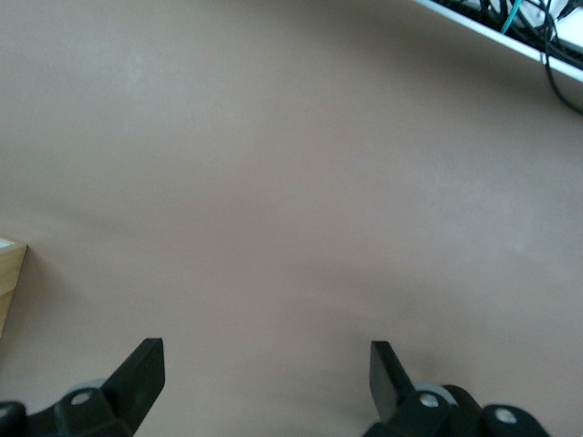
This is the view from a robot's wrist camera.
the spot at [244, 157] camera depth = 53 centimetres
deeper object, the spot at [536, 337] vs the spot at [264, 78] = the spot at [536, 337]
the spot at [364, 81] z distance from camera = 53 centimetres
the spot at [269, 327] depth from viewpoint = 58 centimetres
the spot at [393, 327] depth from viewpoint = 59 centimetres
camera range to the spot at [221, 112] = 52 centimetres
